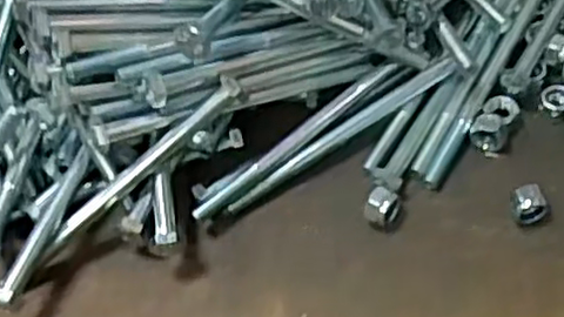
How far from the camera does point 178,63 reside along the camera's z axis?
1.317 ft

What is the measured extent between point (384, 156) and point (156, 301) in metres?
0.137

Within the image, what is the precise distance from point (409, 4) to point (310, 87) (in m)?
0.071

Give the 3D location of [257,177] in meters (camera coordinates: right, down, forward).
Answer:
(-0.012, 0.010, 0.421)

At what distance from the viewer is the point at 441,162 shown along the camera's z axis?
411 millimetres

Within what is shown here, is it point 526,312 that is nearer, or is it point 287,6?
point 526,312

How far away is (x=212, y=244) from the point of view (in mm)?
415

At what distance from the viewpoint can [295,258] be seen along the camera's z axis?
401mm

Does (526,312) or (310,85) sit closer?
(526,312)

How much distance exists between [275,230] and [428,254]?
80 millimetres

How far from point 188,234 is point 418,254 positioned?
11.9cm

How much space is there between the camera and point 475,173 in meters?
0.411

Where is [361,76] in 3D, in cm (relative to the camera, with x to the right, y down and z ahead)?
(4.5, -4.6, 44.9)

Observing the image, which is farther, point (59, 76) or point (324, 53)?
point (324, 53)

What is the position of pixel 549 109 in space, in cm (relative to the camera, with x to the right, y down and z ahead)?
(14.4, -2.7, 41.8)

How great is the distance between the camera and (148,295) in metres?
0.405

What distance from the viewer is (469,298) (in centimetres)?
37.3

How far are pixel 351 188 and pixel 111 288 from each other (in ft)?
0.433

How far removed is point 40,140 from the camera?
1.430 feet

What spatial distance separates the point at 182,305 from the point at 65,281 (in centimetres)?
6.5

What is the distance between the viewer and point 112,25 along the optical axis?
0.412 metres
